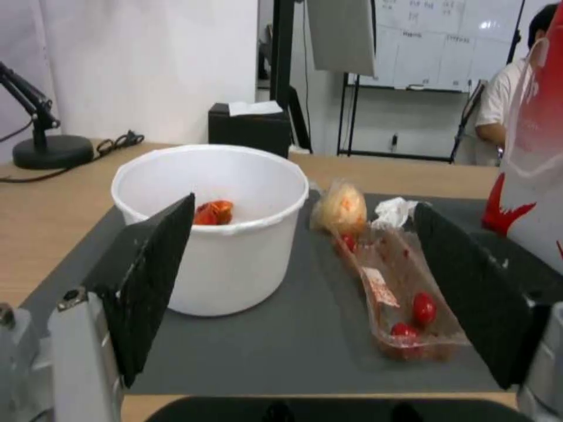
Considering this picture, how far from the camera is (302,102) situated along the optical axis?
2985 millimetres

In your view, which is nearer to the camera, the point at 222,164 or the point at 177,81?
the point at 222,164

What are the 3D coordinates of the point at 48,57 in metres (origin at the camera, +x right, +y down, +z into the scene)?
(-0.605, -0.300, 0.734)

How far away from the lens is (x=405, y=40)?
9.252ft

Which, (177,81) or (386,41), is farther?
(386,41)

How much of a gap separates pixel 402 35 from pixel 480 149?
126.6 centimetres

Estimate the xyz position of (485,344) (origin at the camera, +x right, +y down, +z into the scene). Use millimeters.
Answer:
(62, 30, 86)

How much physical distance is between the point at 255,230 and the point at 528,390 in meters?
0.210

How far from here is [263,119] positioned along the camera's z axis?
68.8cm

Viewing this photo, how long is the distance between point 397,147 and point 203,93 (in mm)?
2897

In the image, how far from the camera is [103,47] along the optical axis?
74.0cm

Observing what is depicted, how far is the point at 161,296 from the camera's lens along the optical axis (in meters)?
0.097

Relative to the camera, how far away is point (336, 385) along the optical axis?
0.829ft

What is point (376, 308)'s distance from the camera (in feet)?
0.964

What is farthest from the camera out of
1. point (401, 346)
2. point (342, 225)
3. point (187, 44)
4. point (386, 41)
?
point (386, 41)

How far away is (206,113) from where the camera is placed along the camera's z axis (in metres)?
0.802

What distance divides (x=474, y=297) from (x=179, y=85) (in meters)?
0.816

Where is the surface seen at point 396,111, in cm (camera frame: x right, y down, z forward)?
(124.8, -81.5, 309.8)

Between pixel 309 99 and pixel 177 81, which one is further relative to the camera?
pixel 309 99

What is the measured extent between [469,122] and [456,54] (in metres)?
1.128

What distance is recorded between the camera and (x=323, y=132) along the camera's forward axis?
3.107 m

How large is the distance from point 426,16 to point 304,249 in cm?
311.8

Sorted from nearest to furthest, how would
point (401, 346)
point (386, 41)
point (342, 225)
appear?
point (401, 346) → point (342, 225) → point (386, 41)
